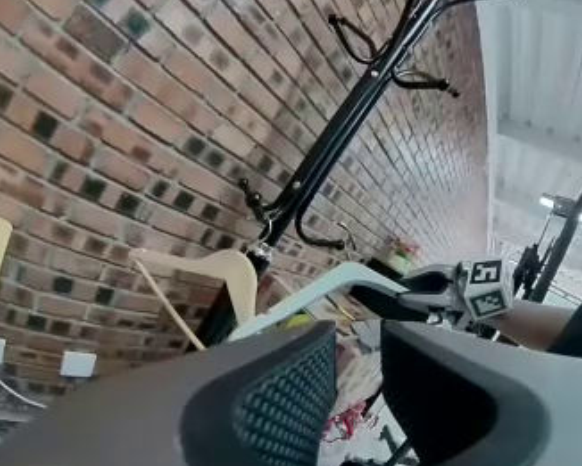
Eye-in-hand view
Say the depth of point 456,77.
1.09m
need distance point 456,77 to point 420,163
0.53m
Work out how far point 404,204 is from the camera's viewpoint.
1.36m
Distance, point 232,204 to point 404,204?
0.99m
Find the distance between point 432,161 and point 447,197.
0.60m
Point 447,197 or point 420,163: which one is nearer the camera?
Point 420,163
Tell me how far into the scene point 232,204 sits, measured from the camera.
0.73m
